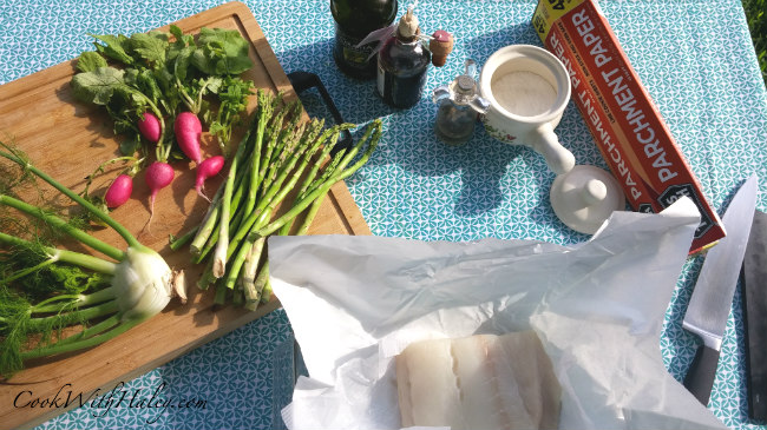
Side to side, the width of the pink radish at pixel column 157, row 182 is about 2.8 centimeters.
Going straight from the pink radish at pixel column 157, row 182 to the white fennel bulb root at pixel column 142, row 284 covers 12.4 centimeters.
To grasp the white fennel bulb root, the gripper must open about 7.3 centimeters.
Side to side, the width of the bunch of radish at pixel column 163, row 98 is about 20.9 centimeters.
